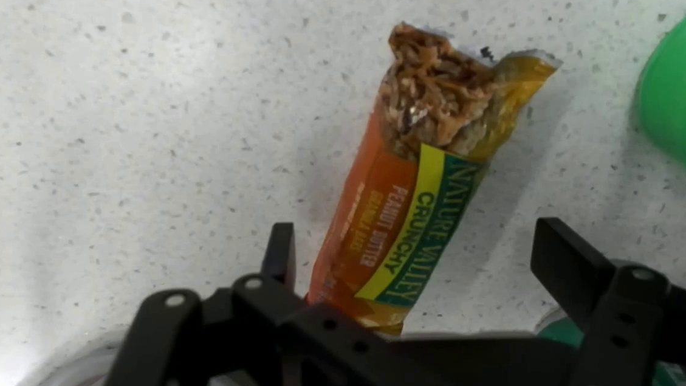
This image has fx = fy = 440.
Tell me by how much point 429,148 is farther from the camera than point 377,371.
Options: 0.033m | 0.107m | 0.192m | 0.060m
0.060m
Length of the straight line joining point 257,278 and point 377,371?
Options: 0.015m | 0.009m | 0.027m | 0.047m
0.047m
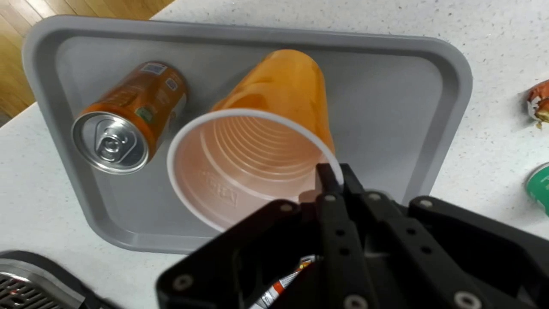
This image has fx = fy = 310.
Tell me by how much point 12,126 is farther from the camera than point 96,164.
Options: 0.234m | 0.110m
0.110m
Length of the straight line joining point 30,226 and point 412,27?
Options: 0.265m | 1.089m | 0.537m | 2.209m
0.537m
